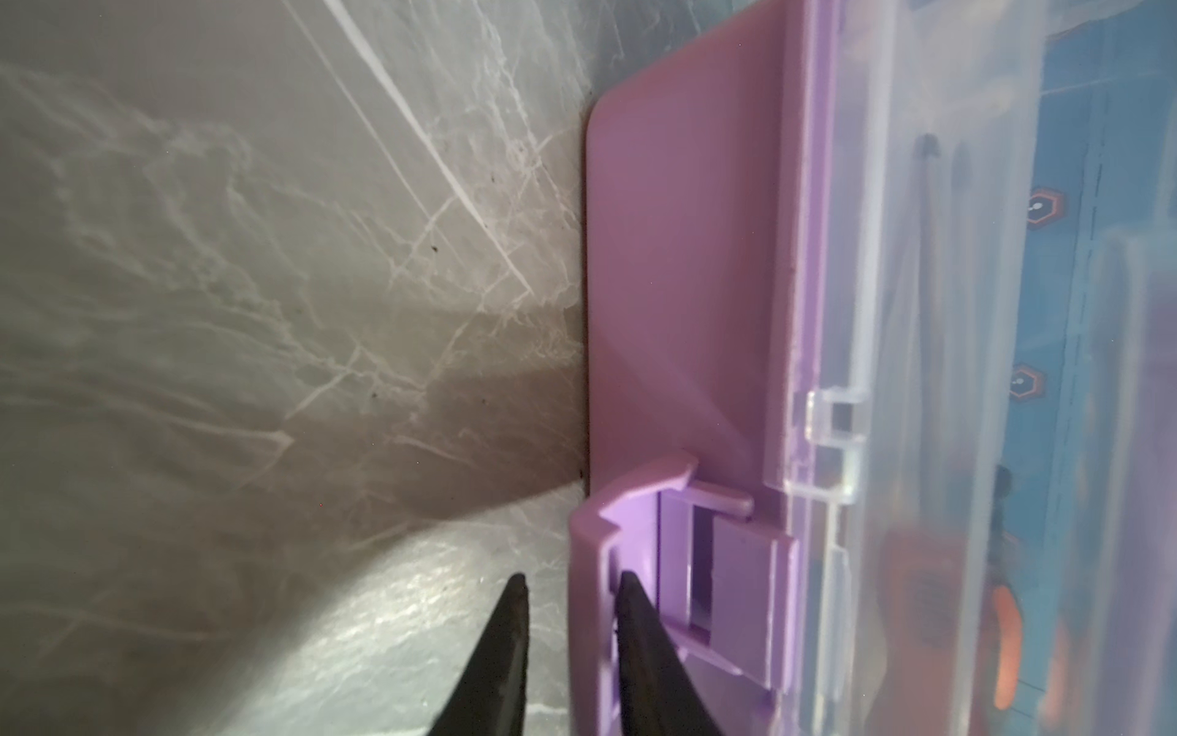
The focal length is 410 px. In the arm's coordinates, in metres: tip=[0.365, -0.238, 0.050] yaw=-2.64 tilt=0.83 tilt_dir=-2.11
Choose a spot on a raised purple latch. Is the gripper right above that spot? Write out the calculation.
Raised purple latch: pixel (589, 541)
Going straight down, the gripper lands at: (570, 599)
Gap right in the picture ≈ -0.004 m
Gap up in the picture ≈ 0.018 m
Picture right, in the arm's axes = (cos(yaw), sin(yaw)) = (cos(-2.64), sin(-2.64)) = (-0.877, -0.481)
Picture up, in the arm's axes = (-sin(yaw), cos(yaw)) = (0.481, -0.877)
Move = gap right * picture right + gap up * picture up = -0.004 * (-0.877, -0.481) + 0.018 * (0.481, -0.877) = (0.012, -0.014) m
Target = tip + move = (0.365, -0.238) + (0.012, -0.014) = (0.377, -0.252) m
Length of the move = sqrt(0.012^2 + (-0.014)^2) = 0.018 m
Lined up (within 0.02 m)? 0.018 < 0.02, so yes
